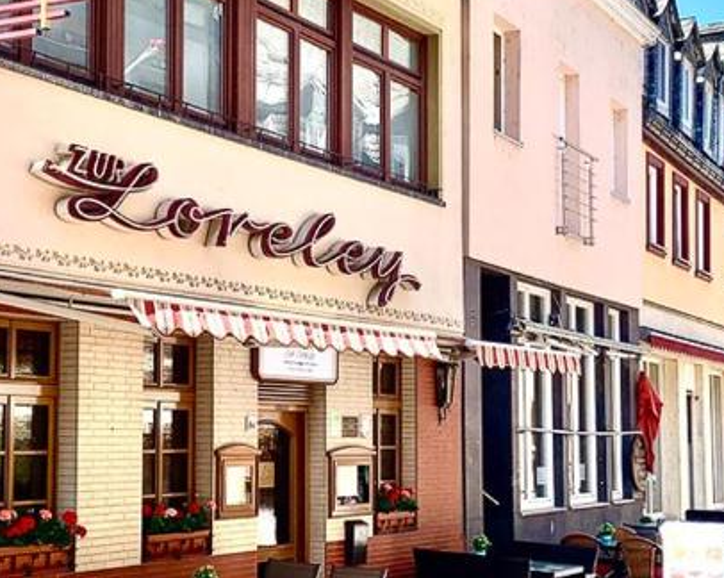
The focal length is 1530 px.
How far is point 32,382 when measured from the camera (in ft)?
34.9

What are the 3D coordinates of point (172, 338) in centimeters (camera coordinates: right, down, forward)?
(-153, 39, 1223)

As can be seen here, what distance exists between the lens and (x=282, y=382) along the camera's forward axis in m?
13.8

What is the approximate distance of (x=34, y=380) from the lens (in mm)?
10655

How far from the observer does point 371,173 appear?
14975 mm

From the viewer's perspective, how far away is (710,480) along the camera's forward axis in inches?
1103

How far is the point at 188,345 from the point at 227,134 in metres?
1.75

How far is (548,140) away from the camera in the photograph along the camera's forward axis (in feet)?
64.1

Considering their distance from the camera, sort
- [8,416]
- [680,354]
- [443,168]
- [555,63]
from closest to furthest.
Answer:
[8,416] → [443,168] → [555,63] → [680,354]

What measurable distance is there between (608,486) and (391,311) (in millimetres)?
7465

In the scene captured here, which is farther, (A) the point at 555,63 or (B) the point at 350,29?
(A) the point at 555,63

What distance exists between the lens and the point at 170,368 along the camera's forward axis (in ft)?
40.3

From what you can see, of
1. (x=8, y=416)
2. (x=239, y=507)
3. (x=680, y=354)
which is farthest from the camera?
(x=680, y=354)

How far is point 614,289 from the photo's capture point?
71.5 ft

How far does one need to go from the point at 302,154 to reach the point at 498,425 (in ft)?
18.0

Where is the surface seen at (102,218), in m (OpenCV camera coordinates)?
(-1.81, -0.49, 10.58)

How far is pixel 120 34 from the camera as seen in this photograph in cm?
1121

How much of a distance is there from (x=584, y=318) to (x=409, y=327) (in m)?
6.06

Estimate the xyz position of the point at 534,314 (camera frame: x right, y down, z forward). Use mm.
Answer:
(2117, 317, 18874)

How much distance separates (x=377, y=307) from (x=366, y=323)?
53 cm

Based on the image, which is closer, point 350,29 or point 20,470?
point 20,470

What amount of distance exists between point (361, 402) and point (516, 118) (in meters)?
5.23

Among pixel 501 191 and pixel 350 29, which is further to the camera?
pixel 501 191
